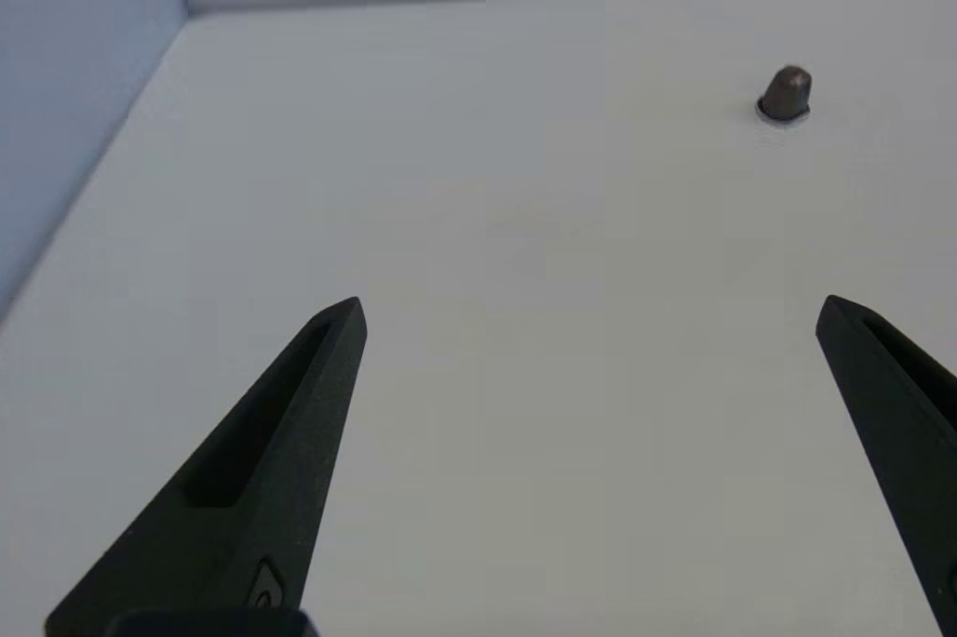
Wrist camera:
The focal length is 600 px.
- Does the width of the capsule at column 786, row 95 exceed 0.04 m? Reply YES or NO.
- NO
